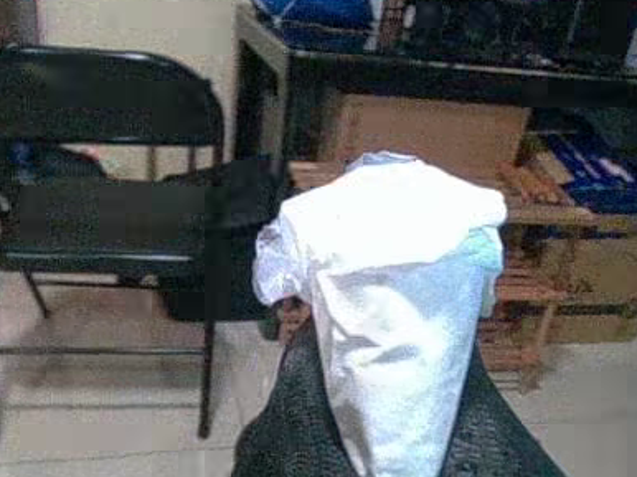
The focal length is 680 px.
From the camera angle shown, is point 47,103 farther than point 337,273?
Yes

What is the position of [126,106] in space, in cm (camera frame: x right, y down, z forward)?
(-28.5, -19.3, 100.5)

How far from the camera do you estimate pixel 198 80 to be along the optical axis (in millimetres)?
987

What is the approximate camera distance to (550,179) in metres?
1.381

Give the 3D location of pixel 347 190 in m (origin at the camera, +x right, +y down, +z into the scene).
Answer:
(0.003, -0.005, 0.075)

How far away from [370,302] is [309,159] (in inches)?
55.53

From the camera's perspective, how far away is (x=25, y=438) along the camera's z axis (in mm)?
1167

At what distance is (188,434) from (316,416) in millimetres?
1227

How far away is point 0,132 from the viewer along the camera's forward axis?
101.8cm

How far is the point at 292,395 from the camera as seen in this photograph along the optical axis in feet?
0.230

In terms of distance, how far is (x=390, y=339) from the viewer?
65 mm

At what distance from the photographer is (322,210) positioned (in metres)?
0.074

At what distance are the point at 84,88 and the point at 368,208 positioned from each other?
986 mm

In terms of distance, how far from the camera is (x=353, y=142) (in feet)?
4.669

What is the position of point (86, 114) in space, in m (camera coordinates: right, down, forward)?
(-0.345, -0.182, 1.009)

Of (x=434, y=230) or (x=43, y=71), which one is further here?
(x=43, y=71)

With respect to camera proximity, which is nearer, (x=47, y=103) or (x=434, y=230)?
(x=434, y=230)

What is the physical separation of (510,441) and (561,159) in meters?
1.629

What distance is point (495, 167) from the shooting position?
5.007ft

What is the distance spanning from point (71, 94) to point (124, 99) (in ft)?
0.242
